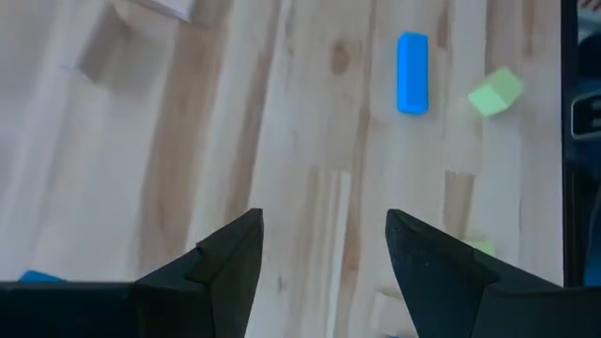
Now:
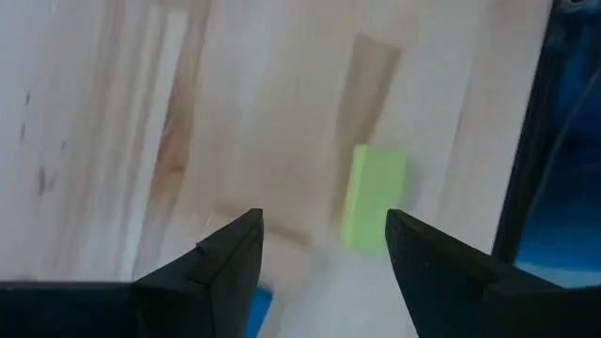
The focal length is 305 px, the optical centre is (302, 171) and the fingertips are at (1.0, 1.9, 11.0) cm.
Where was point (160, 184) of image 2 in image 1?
[344, 278]
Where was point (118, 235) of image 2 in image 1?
[323, 317]
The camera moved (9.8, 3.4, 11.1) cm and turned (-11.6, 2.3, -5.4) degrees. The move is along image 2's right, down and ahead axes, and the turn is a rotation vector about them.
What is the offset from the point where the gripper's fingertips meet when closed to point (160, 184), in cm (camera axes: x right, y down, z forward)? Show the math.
Same point in image 1: (344, 278)
Lens distortion: small
With the camera's turn undone = (344, 278) rotated by (11.6, -2.3, 5.4) degrees = (323, 215)
Shift in x = 323 − 160 = 163 px
Pixels from centre = 323 − 302 = 21 px
Depth = (focal length × move right − pixels from centre × move ahead) ÷ shift = (305 × 9.8 − 21 × 11.1) ÷ 163 = (2989 − 233.1) ÷ 163 = 2755.9 ÷ 163 = 16.9 cm
Right of the camera = (x − centre x) × depth ÷ focal length = (160 − 302) × 16.9 ÷ 305 = -7.9 cm
Down from the camera = (y − centre y) × depth ÷ focal length = (184 − 171) × 16.9 ÷ 305 = 0.7 cm
From the fingertips = (right, down, depth) − fingertips = (-7.9, 0.7, 16.9) − (1.0, 1.9, 11.0) = (-8.9, -1.2, 5.9) cm
Between the fingers? no
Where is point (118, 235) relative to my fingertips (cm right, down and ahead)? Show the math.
Same point in image 1: (323, 317)
Lens distortion: small
With the camera's turn undone = (323, 317) rotated by (11.6, -2.3, 5.4) degrees = (300, 248)
Shift in x = 300 − 118 = 182 px
Pixels from centre = 300 − 302 = -2 px
Depth = (focal length × move right − pixels from centre × move ahead) ÷ shift = (305 × 9.8 − (-2) × 11.1) ÷ 182 = (2989 − (-22.2)) ÷ 182 = 3011.2 ÷ 182 = 16.5 cm
Right of the camera ≈ -10.1 cm
Down from the camera ≈ 3.5 cm
From the fingertips = (right, down, depth) − fingertips = (-10.1, 3.5, 16.5) − (1.0, 1.9, 11.0) = (-11.1, 1.6, 5.5) cm
Between the fingers? no
